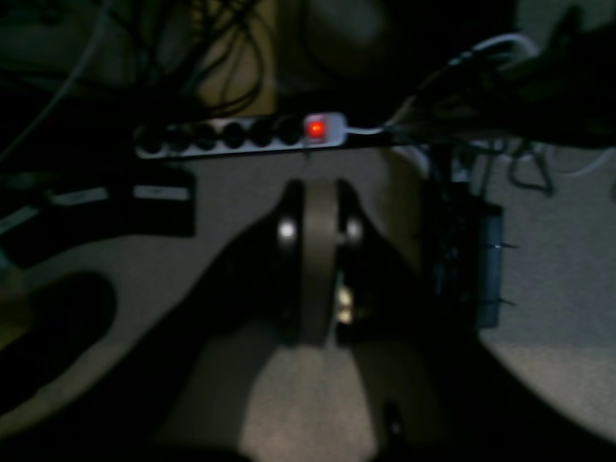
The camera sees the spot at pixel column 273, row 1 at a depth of 54 cm.
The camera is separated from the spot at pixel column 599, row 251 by 59 cm.
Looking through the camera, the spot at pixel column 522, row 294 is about 61 cm away.
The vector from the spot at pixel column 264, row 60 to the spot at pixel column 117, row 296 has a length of 46 cm.
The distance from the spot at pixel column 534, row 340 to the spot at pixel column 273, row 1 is 64 cm.
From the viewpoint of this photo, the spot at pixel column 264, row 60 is 56 cm away.
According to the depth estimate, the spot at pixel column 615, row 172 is 56 cm from the camera.
